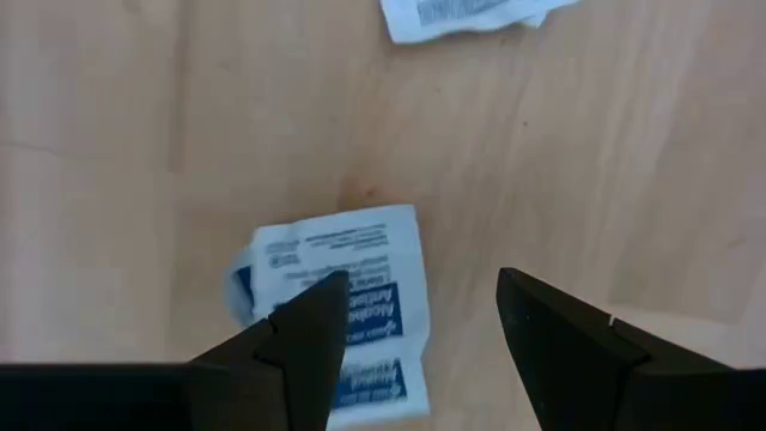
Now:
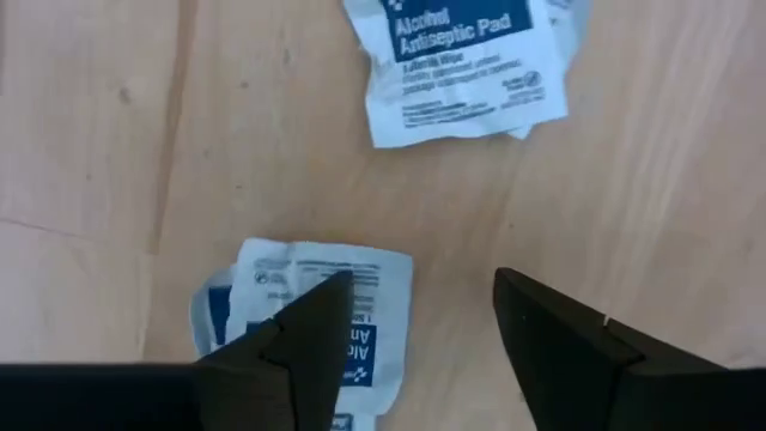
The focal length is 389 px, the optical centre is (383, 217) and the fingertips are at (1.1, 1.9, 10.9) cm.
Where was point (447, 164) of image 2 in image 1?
[463, 59]
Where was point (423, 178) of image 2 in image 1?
[439, 82]
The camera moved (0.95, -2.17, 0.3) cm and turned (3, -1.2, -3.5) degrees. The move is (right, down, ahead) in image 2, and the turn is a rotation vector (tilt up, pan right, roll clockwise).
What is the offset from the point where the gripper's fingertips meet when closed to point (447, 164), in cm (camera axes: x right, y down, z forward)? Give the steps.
Same point in image 1: (463, 59)
Lens distortion: small
With the camera's turn undone = (463, 59) rotated by (-3, 1.2, 3.5) degrees = (479, 87)
Parallax in y = 87 - 164 = -77 px
Pixels from centre = 87 - 217 = -130 px
Depth = (focal length × move down - pixels from centre × move ahead) / parallax = (389 × (-2.17) - (-130) × 0.3) / (-77) = (-844.13 - (-39)) / (-77) = -805.13 / (-77) = 10.5 cm
Right of the camera = (x - centre x) × depth / focal length = (447 - 383) × 10.5 / 389 = 1.7 cm
Down from the camera = (y - centre y) × depth / focal length = (164 - 217) × 10.5 / 389 = -1.4 cm
Offset = (right, down, depth) - fingertips = (1.7, -1.4, 10.5) - (1.1, 1.9, 10.9) = (0.6, -3.3, -0.4) cm
Between the fingers? no
